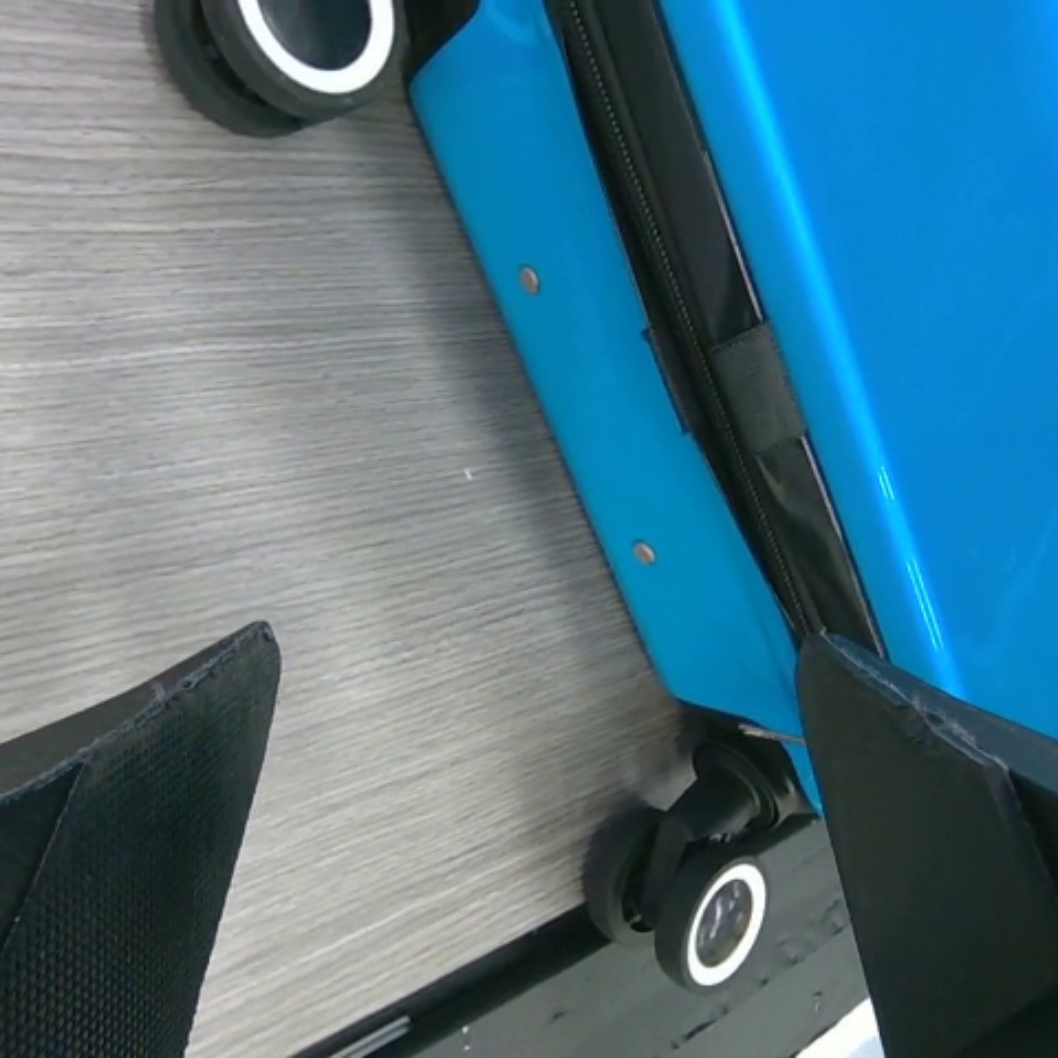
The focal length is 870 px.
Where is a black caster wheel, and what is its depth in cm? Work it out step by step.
Location: (717, 898)
Endpoints: (678, 981), (741, 855)
Span in the image = sqrt((741 - 678)**2 + (981 - 855)**2) = 141 px
Actual span ~ 4.9 cm
Depth = focal length * actual span / span in the image = 870 * 4.9 / 141 = 30.2 cm
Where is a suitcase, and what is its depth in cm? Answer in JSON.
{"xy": [878, 287], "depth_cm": 18.6}
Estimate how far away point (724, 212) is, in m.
0.194
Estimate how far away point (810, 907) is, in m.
0.417
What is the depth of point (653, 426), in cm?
26.1
